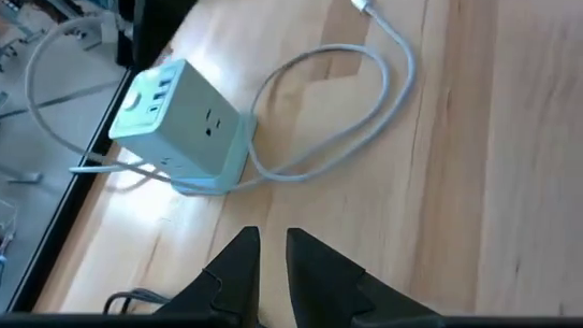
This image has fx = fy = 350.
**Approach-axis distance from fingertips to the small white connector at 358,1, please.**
24.2 cm

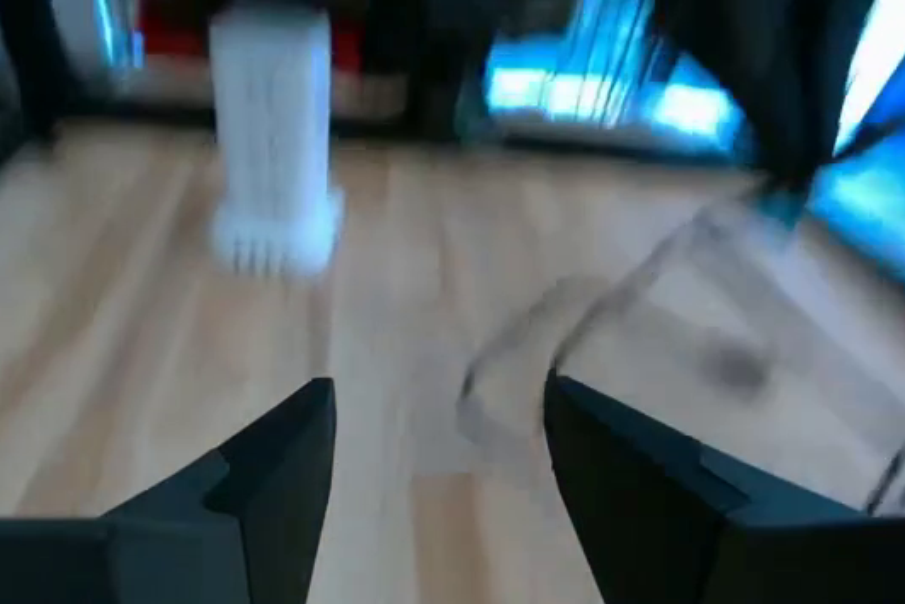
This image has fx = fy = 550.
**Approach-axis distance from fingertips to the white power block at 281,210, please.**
27.1 cm

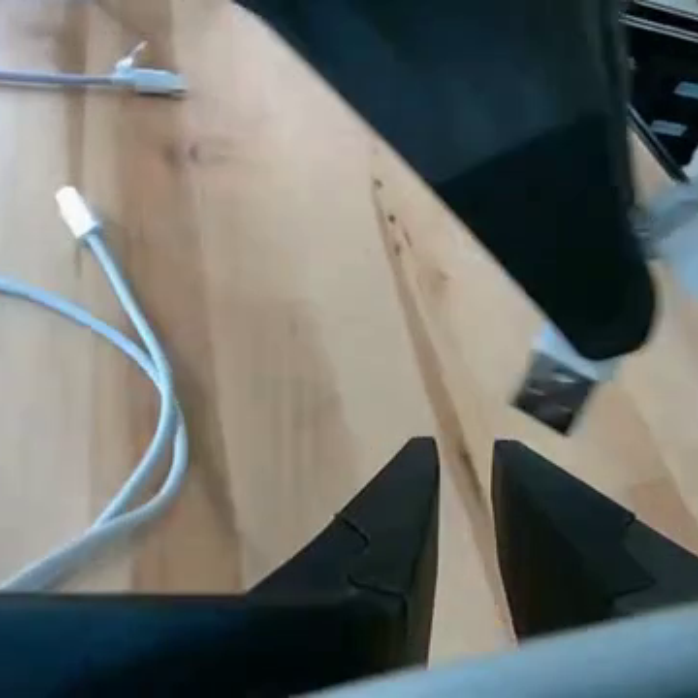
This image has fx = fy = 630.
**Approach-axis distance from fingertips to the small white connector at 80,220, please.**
14.8 cm

